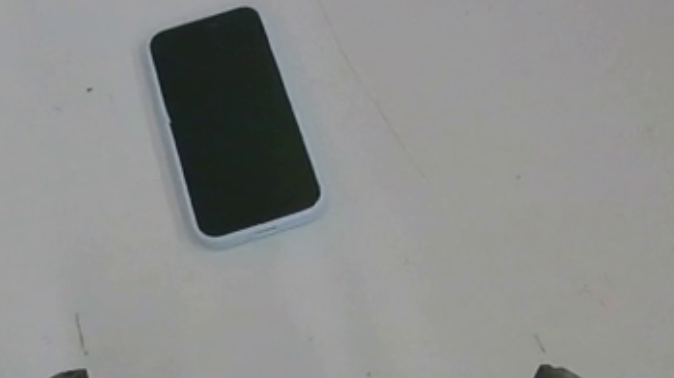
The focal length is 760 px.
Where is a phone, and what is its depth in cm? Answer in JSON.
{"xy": [234, 134], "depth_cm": 42.8}
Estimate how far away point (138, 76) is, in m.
0.462
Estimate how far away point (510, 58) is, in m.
0.451
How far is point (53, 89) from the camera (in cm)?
46.2
